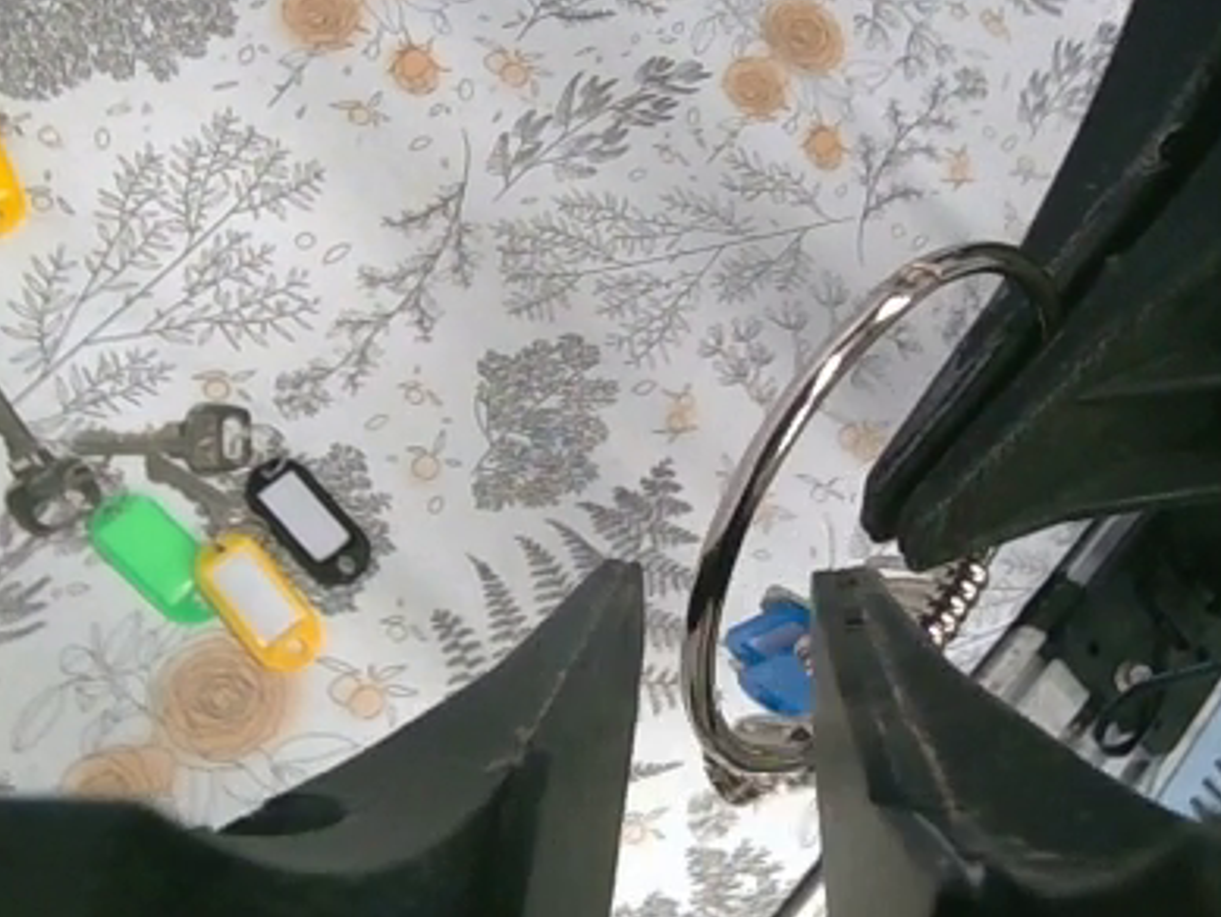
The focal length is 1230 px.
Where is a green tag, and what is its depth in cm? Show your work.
Position in the image: (145, 544)
Opposite edges: (103, 504), (209, 603)
Apparent size = √((209 − 103)² + (603 − 504)²) = 145 px
Physical size ≈ 4.5 cm
Depth = focal length × physical size ÷ apparent size = 1230 × 4.5 ÷ 145 = 38.2 cm
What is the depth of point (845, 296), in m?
0.513
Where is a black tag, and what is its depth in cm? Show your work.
Position in the image: (318, 532)
Opposite edges: (259, 468), (357, 577)
Apparent size = √((357 − 259)² + (577 − 468)²) = 147 px
Physical size ≈ 4.8 cm
Depth = focal length × physical size ÷ apparent size = 1230 × 4.8 ÷ 147 = 40.2 cm
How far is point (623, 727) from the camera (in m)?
0.127
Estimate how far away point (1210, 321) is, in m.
0.197
